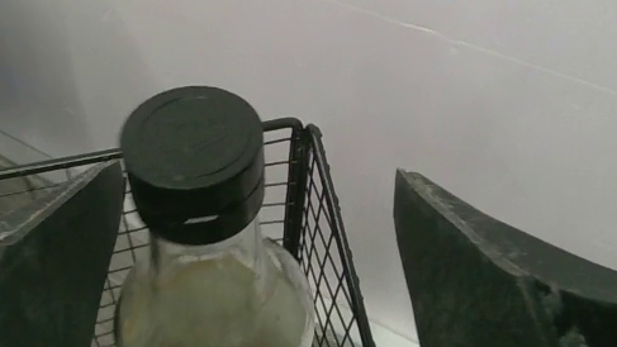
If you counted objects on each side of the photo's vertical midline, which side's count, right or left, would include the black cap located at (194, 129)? Left
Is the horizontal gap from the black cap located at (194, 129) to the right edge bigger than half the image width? Yes
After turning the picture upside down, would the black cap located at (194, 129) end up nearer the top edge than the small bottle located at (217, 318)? No
